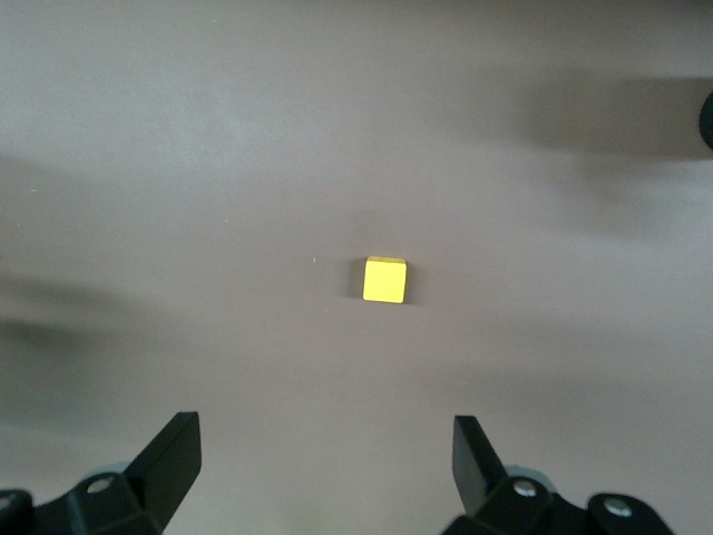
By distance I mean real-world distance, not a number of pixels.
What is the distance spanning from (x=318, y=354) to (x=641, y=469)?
481 millimetres

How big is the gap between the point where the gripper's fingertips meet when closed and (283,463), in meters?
0.53

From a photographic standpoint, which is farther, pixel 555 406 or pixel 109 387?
pixel 109 387

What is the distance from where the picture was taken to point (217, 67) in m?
0.56

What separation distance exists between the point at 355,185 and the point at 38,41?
46.4 centimetres

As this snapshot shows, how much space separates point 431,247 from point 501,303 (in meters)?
0.12

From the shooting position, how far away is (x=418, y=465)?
0.62 metres

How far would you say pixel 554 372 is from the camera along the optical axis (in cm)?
58.7

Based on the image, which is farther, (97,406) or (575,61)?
(97,406)

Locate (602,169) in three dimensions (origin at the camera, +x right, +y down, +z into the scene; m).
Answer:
(0.308, -0.126, 0.543)

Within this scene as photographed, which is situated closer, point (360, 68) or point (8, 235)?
point (360, 68)

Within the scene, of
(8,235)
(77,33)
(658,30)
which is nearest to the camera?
(658,30)

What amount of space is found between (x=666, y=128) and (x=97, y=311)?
80.3cm

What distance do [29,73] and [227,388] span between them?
20.00 inches

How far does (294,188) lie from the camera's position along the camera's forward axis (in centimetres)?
57.4

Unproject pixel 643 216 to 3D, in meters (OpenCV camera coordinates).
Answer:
(0.365, -0.067, 0.548)

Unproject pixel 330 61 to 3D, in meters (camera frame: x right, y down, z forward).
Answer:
(-0.037, -0.264, 0.547)

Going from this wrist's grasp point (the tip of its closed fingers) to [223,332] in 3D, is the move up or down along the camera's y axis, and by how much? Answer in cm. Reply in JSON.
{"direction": "down", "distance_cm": 3.0}

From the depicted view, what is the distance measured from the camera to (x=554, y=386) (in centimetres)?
59.0

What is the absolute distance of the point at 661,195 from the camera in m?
0.54

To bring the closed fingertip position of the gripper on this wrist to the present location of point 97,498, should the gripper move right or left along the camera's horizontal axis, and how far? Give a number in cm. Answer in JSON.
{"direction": "left", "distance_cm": 5.1}

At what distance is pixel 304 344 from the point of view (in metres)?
0.61

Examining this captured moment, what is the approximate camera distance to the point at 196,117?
0.57 m

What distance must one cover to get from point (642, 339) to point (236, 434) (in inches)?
22.96

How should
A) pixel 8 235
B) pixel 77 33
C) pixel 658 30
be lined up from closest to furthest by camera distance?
pixel 658 30 < pixel 77 33 < pixel 8 235

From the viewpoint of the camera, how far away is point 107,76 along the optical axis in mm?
570

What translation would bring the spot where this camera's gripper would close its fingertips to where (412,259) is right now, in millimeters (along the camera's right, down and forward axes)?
(82, -73, 414)
